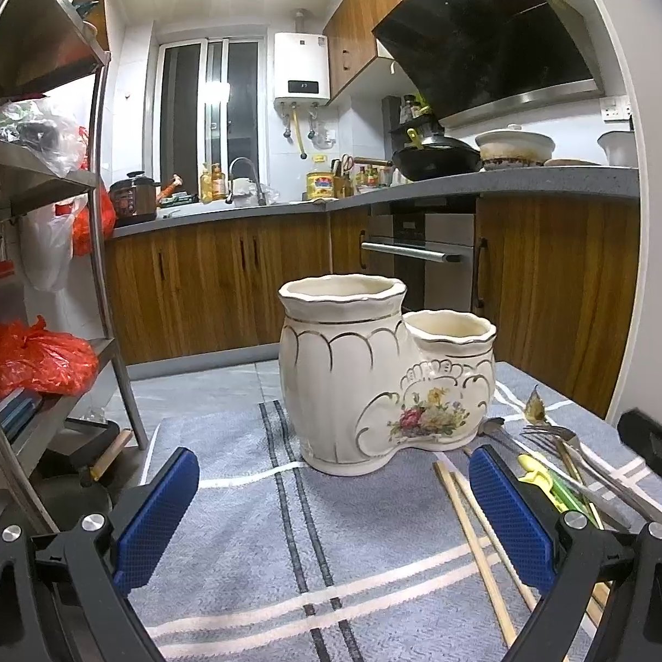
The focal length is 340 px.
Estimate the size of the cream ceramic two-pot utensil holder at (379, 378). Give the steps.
Actual span ≈ 13.7 cm
Edge pixels: (387, 277), (387, 462)
Span in the image = 462 - 277 = 185 px
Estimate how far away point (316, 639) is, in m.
0.120
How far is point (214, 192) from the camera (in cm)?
181.8
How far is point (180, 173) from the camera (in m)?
1.799
